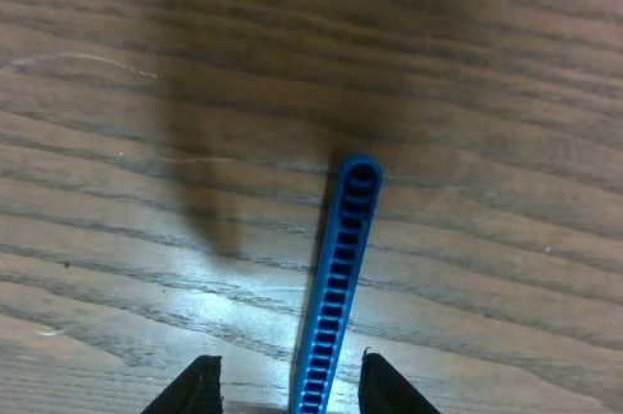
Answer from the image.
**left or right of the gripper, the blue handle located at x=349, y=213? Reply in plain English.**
The blue handle located at x=349, y=213 is positioned to the gripper's right.

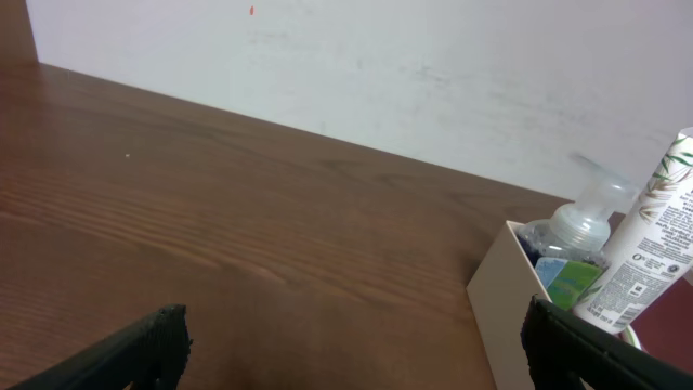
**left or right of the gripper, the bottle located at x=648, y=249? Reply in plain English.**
The bottle located at x=648, y=249 is positioned to the gripper's right.

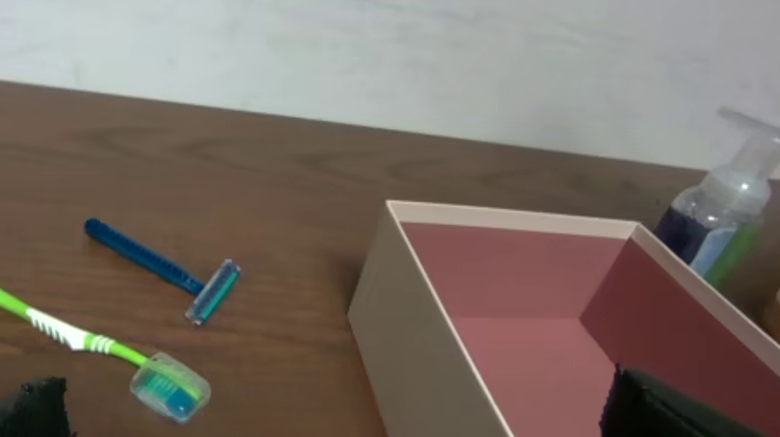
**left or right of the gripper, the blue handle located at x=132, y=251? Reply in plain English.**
The blue handle located at x=132, y=251 is positioned to the gripper's left.

